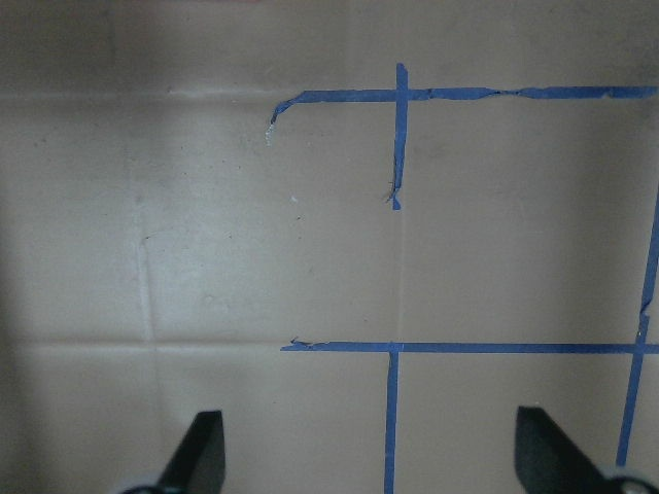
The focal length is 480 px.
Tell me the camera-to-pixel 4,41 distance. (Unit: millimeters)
424
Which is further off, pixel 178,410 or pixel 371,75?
pixel 178,410
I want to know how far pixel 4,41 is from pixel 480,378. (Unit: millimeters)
547
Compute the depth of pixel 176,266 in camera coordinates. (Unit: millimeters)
468
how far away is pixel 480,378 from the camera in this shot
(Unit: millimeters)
484
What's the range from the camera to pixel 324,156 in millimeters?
438
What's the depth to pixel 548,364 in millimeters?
478
